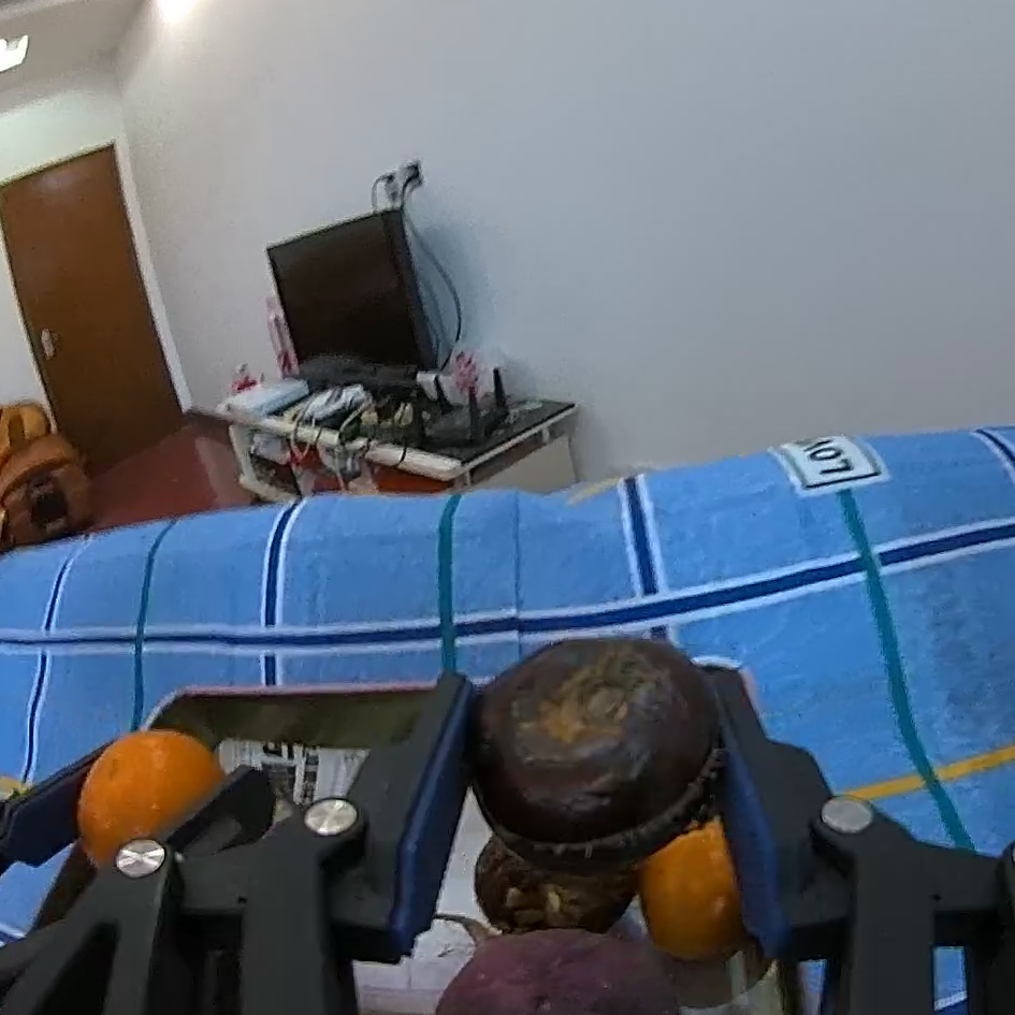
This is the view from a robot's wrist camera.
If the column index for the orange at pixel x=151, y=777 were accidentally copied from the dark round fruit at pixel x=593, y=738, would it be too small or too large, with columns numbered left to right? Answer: too large
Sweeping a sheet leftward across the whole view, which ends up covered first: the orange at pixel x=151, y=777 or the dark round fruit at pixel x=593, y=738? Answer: the dark round fruit
